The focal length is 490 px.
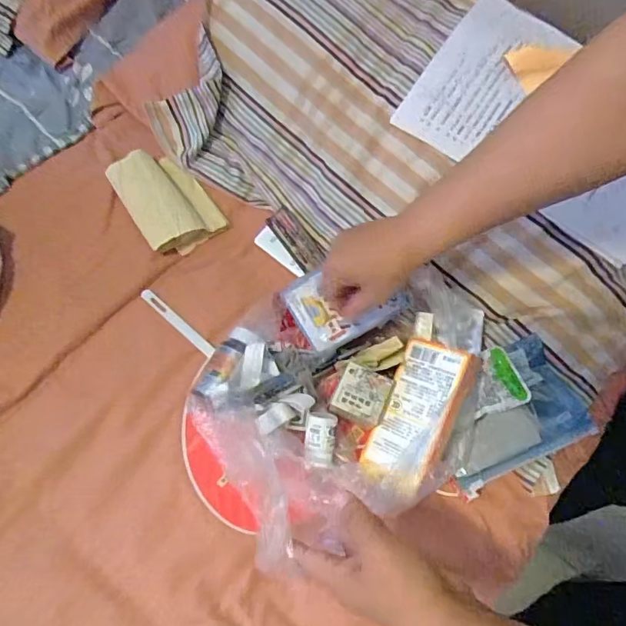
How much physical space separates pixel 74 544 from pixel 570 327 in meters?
0.58

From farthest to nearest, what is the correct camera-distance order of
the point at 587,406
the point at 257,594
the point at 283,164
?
the point at 283,164 → the point at 587,406 → the point at 257,594

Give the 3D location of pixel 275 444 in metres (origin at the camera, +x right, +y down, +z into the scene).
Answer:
(-0.037, 0.131, 0.490)

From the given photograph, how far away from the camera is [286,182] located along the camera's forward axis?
2.036 ft

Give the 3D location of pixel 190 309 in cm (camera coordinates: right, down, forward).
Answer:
(-14.9, -0.4, 59.3)

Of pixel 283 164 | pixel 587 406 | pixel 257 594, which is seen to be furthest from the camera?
pixel 283 164

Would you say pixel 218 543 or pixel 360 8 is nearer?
pixel 218 543

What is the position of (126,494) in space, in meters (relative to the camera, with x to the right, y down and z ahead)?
(-0.197, 0.191, 0.515)

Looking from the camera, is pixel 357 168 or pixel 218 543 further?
pixel 357 168

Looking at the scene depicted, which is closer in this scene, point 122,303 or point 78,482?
point 78,482

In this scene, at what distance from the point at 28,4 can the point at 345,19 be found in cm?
45.3

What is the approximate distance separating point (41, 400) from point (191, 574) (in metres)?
0.25

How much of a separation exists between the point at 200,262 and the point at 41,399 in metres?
0.24

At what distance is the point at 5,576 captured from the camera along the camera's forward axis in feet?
1.58

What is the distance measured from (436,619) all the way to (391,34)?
1.929ft

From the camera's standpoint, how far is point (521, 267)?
1.775 feet

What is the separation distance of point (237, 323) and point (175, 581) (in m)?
0.28

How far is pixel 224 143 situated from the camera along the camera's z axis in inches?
26.17

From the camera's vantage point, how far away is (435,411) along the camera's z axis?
491 millimetres

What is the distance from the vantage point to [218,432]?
1.551 feet

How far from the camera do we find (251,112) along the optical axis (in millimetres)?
630

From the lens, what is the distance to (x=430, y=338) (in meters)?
0.56

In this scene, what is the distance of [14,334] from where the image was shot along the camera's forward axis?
56.5 cm
